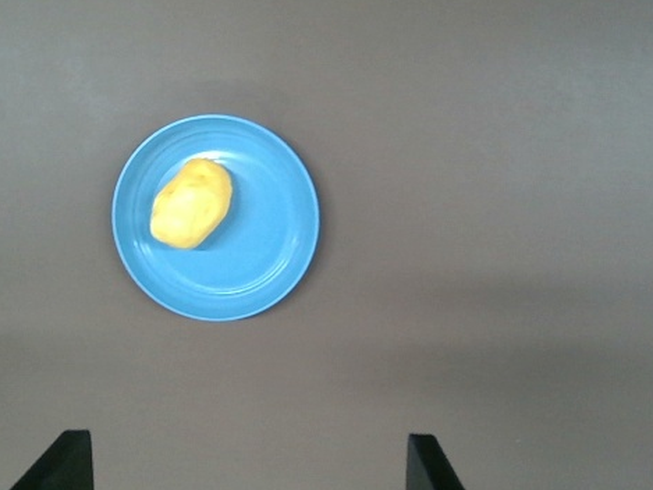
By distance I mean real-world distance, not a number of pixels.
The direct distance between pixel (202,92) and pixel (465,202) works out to 27.9 cm.
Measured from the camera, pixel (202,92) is 51.7 cm away.
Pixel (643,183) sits 54.6 cm from the camera.
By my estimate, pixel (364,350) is 55.8 cm from the camera.
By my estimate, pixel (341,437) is 57.1 cm from the camera.
